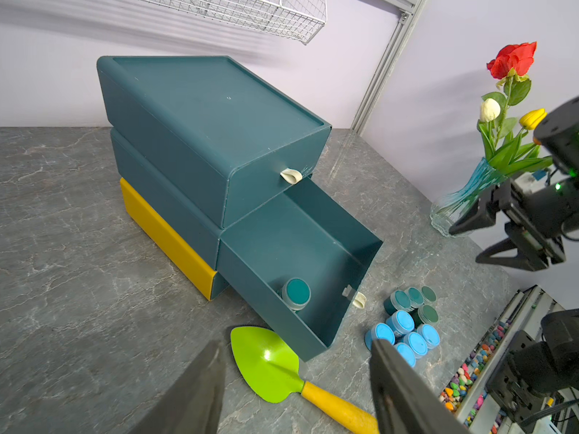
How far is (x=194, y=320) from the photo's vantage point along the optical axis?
332 mm

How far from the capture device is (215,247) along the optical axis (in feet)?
0.890

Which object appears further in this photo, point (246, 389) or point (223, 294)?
point (223, 294)

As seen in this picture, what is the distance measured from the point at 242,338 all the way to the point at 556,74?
833mm

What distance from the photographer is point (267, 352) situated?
0.324m

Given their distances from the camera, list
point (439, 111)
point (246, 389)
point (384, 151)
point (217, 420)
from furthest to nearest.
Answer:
point (384, 151) → point (439, 111) → point (246, 389) → point (217, 420)

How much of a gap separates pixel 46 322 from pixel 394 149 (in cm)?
95.4

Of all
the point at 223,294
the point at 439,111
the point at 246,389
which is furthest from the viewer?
the point at 439,111

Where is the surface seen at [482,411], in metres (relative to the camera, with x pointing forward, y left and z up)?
(0.369, -0.295, -0.279)

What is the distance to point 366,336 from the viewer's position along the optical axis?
0.387 metres

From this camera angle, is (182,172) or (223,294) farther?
(223,294)

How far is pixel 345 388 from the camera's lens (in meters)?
0.334

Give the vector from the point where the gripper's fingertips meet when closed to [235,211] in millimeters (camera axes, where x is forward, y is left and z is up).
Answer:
(155, 57, 54)

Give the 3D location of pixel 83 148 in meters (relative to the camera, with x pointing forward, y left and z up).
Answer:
(0.466, 0.391, 0.121)

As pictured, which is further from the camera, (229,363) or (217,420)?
(229,363)

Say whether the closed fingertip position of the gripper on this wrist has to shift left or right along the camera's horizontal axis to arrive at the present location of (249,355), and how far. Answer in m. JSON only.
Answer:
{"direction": "left", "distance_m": 0.053}

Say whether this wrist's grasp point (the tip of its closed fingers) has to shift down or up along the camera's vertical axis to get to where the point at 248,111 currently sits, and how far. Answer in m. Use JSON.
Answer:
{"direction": "up", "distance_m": 0.163}

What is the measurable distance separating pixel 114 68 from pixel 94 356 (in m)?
0.292

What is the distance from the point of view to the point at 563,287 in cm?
59.0

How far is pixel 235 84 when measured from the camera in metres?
0.314

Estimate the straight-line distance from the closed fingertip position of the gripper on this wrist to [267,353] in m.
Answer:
0.259

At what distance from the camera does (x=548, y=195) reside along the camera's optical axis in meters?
0.275

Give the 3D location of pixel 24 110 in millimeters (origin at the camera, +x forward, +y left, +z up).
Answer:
(453, 488, 183)

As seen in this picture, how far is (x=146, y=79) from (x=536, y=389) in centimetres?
70.0

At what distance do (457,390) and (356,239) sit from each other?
0.284 metres

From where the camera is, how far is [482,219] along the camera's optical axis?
318 mm

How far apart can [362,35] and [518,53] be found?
0.406m
